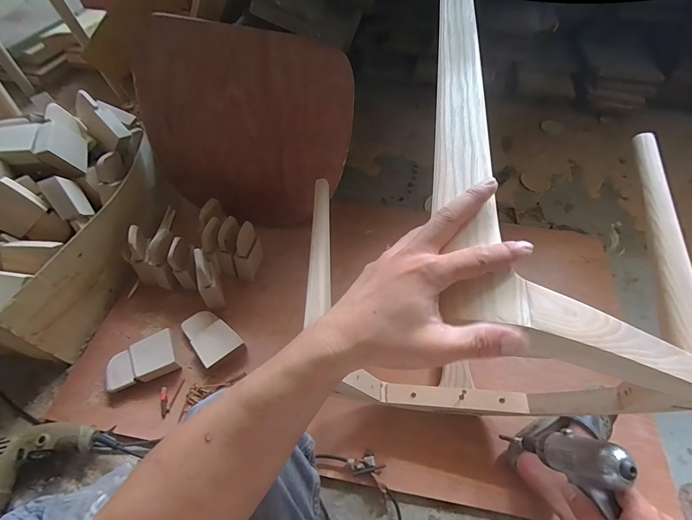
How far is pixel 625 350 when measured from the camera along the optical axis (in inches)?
11.72

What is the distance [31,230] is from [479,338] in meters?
0.910

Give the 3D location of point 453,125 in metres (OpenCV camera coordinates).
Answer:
(0.101, -0.125, 0.323)

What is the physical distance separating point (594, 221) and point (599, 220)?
18 millimetres

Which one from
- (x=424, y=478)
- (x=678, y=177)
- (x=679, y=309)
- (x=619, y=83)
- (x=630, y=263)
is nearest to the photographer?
(x=679, y=309)

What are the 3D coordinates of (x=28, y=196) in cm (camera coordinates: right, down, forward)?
(-62.4, -12.5, 70.6)

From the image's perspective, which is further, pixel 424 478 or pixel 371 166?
pixel 371 166

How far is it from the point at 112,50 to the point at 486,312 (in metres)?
1.259

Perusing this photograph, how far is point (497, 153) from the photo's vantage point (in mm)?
1258

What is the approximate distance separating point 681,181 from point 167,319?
1.696 meters

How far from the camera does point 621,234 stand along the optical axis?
1.042 metres

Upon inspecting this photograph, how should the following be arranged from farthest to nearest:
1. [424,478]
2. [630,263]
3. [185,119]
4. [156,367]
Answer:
[630,263] > [185,119] > [156,367] > [424,478]

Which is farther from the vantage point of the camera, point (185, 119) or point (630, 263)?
point (630, 263)

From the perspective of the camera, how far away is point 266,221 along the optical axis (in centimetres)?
99.6

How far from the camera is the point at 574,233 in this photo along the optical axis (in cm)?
103.4

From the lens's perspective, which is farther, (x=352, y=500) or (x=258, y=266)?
(x=258, y=266)

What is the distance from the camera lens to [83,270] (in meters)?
0.793

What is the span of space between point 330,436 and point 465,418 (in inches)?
11.24

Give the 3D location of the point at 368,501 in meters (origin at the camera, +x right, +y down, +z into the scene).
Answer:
(0.044, 0.455, 0.653)

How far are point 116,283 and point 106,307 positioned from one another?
0.067m

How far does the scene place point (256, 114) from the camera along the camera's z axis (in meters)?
0.850

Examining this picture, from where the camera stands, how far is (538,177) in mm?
1176

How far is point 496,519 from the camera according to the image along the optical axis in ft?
2.086
